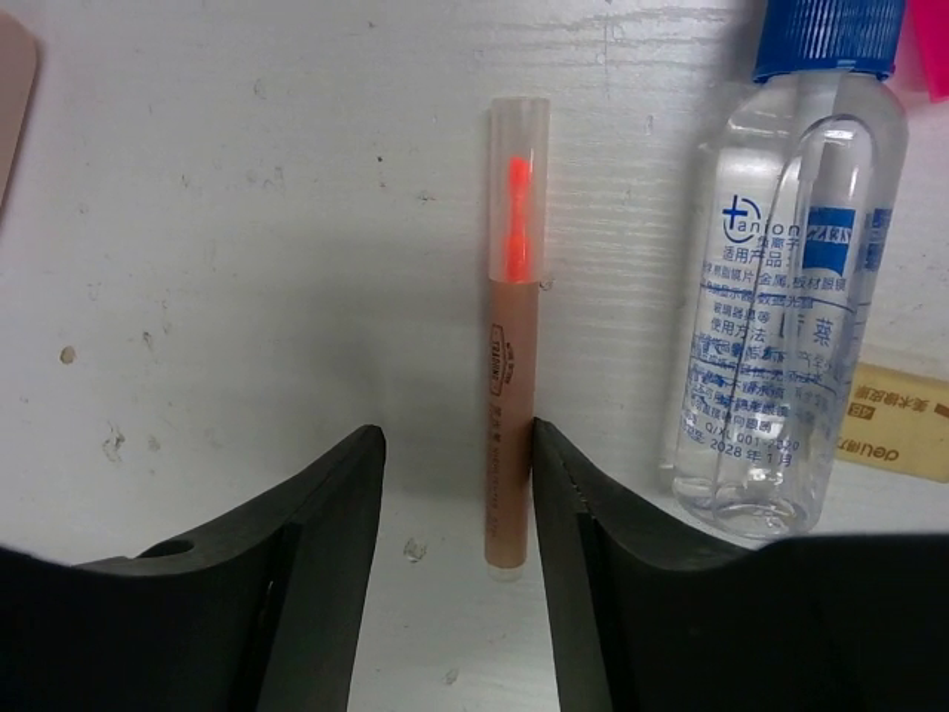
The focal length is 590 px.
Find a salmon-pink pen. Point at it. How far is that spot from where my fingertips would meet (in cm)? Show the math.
Where the fingertips would meet: pixel (456, 435), depth ≈ 14.9 cm
Salmon-pink pen: pixel (519, 119), depth ≈ 12.9 cm
Ahead = object depth − fingertip depth = 12.9 − 14.9 = -2.0 cm
Right of the fingertips ≈ 1.5 cm
Down from the fingertips ≈ -7.2 cm
Distance = √(ahead² + right² + down²) = √((-2.0)² + 1.5² + (-7.2)²) = 7.6 cm
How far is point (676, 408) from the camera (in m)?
0.146
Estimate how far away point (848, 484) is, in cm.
14.8
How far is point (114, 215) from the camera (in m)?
0.144
